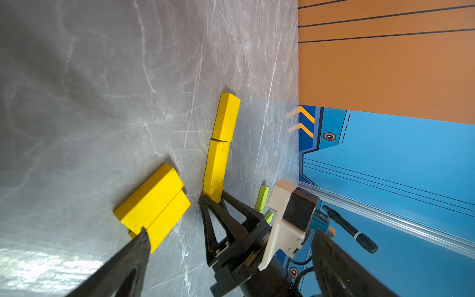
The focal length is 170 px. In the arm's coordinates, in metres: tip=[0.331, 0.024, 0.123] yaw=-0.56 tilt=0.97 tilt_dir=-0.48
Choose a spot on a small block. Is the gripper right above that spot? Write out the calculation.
Small block: at (165, 221)
Going straight down, the gripper lands at: (134, 177)
Error right in the image ≈ 0.013 m
Error up in the image ≈ -0.053 m
Image right, in the arm's axes = (cos(yaw), sin(yaw)) = (cos(-0.56), sin(-0.56)) = (0.847, -0.531)
Image up, in the arm's axes = (-sin(yaw), cos(yaw)) = (0.531, 0.847)
Move = error right * image right + error up * image up = 0.013 * (0.847, -0.531) + (-0.053) * (0.531, 0.847) = (-0.017, -0.052) m
Target = tip + move = (0.331, 0.024) + (-0.017, -0.052) = (0.314, -0.028) m
Distance to move = sqrt((-0.017)^2 + (-0.052)^2) = 0.055 m
Lined up (within 0.02 m)? 0.055 >= 0.02, so no
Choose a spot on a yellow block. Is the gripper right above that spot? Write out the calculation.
Yellow block: at (228, 108)
Going straight down, the gripper lands at: (134, 177)
Error right in the image ≈ 0.125 m
Error up in the image ≈ 0.040 m
Image right, in the arm's axes = (cos(yaw), sin(yaw)) = (cos(-0.56), sin(-0.56)) = (0.847, -0.531)
Image up, in the arm's axes = (-sin(yaw), cos(yaw)) = (0.531, 0.847)
Move = error right * image right + error up * image up = 0.125 * (0.847, -0.531) + 0.040 * (0.531, 0.847) = (0.127, -0.032) m
Target = tip + move = (0.331, 0.024) + (0.127, -0.032) = (0.458, -0.008) m
Distance to move = sqrt(0.127^2 + (-0.032)^2) = 0.131 m
Lined up (within 0.02 m)? 0.131 >= 0.02, so no
